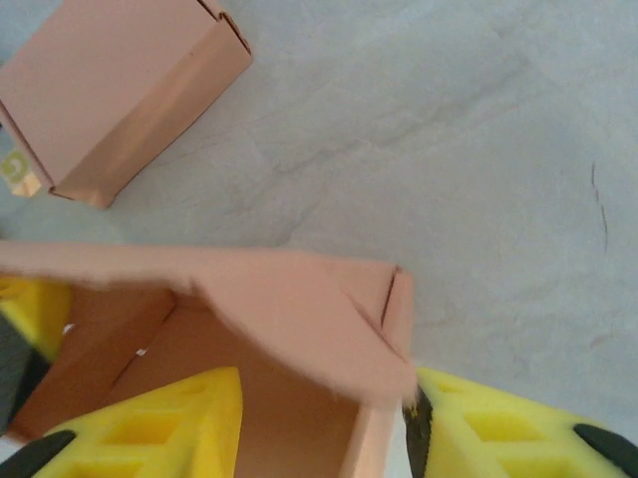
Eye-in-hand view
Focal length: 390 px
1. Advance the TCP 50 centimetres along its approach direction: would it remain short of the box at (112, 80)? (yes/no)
No.
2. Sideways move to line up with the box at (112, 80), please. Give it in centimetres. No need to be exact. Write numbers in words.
Thirteen centimetres left.
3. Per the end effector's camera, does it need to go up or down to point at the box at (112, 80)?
Up.
